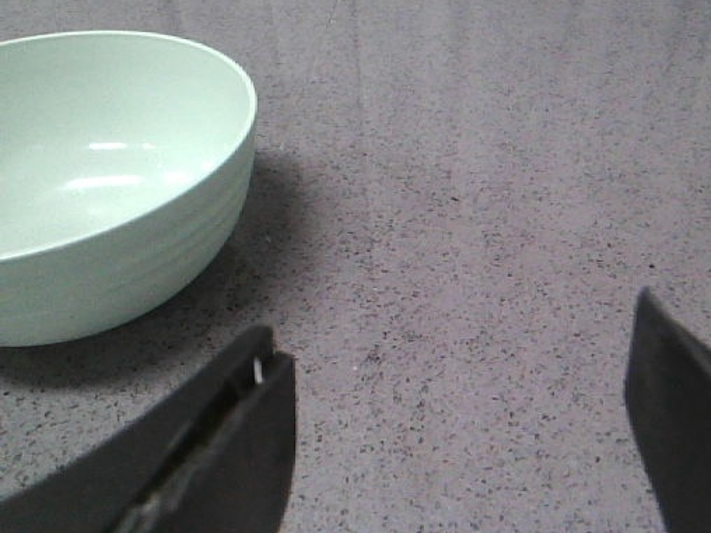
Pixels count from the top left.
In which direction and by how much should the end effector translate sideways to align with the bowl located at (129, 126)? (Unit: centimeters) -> Should be 19.7 centimeters left.
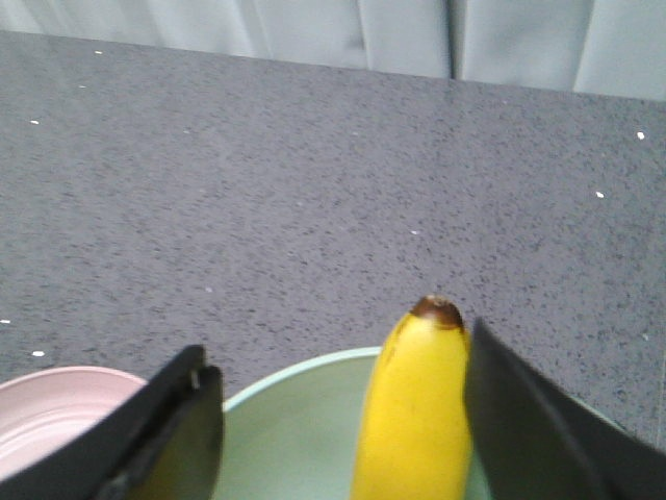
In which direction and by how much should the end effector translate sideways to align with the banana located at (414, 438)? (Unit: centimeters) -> Should be 2.3 centimeters right.
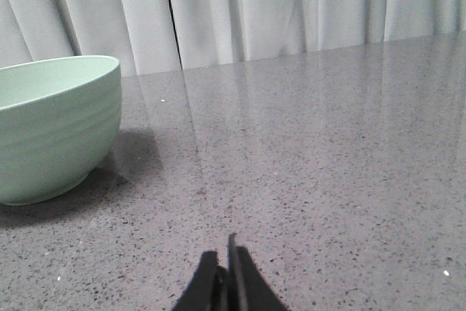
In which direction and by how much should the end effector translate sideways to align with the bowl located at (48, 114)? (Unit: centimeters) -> Should be 12.2 centimeters left.
